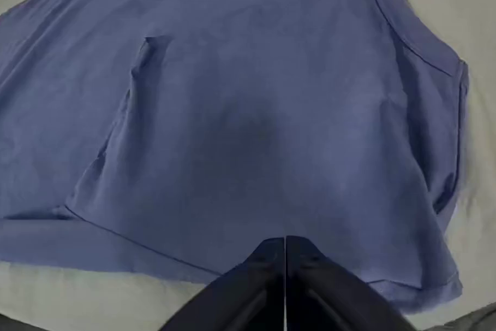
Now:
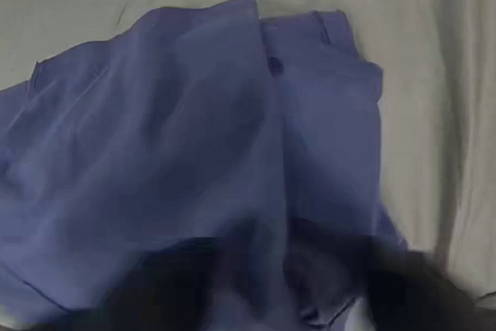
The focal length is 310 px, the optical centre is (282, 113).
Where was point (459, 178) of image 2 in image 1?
out of view
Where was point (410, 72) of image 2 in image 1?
out of view
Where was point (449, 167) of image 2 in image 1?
out of view
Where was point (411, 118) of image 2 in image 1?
out of view
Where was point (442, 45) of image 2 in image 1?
out of view
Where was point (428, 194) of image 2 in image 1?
out of view
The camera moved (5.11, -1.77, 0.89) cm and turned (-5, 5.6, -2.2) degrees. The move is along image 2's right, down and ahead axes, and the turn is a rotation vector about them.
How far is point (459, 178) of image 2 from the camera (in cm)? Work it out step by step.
In image 1: out of view, so can't triangulate
Estimated depth ≈ 14.1 cm
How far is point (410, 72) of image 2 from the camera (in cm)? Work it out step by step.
In image 1: out of view, so can't triangulate
Estimated depth ≈ 16.6 cm
